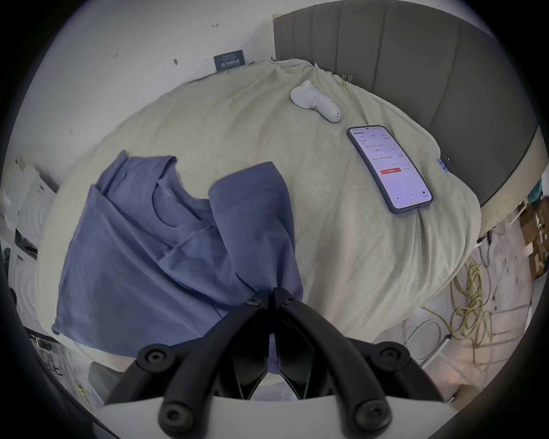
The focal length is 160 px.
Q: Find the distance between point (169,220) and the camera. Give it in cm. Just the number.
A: 18.1
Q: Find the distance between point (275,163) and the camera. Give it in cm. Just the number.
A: 20.8
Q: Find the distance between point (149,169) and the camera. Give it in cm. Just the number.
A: 22.9
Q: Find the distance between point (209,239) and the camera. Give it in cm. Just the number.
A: 15.6
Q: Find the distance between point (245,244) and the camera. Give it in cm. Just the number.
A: 14.0
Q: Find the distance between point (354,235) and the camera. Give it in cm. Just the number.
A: 15.4
